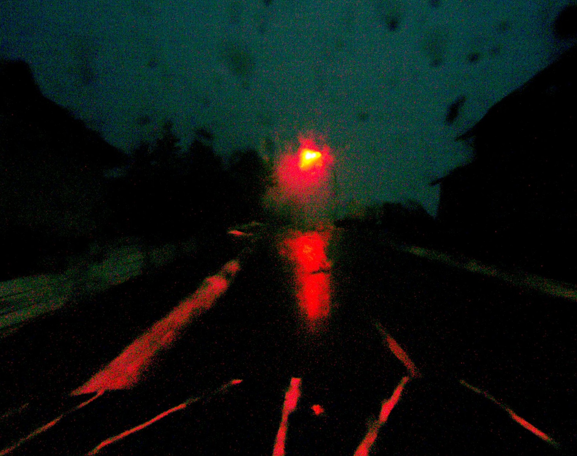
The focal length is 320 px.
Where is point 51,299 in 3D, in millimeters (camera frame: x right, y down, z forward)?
(-4101, 1237, 5784)

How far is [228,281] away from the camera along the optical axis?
7.91 meters

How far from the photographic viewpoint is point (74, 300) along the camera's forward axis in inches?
210

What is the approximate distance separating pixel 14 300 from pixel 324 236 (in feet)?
54.5

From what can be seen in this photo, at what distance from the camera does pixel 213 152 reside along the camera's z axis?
1886 inches

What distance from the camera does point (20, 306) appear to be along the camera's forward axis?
5446mm

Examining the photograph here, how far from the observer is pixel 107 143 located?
1949 centimetres

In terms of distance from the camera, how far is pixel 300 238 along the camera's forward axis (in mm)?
20370

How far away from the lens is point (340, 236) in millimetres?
21339

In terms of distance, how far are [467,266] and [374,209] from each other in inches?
1147

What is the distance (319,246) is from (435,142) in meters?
13.6

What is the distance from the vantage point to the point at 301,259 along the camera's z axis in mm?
11386

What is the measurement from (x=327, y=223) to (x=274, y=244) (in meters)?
20.2

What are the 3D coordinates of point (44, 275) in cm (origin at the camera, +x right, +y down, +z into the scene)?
(-630, 123, 862)

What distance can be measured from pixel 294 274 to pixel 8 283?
6834mm

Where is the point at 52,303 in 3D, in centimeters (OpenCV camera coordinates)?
(-388, 124, 549)

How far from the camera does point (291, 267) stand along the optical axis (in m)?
9.81
